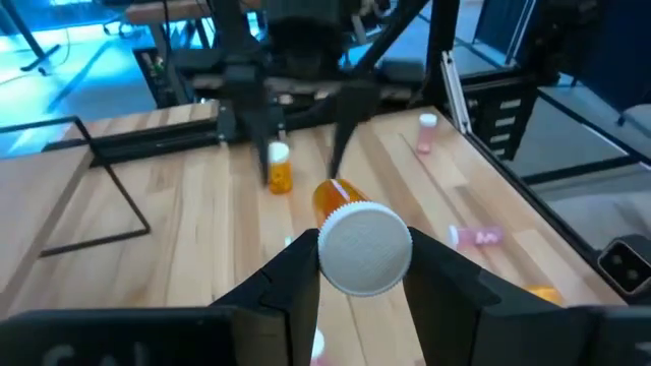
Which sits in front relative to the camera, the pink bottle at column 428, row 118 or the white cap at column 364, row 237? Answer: The white cap is closer to the camera.
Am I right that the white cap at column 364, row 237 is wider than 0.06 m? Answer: No.
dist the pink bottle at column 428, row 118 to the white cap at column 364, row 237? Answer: That's roughly 47.8 cm.
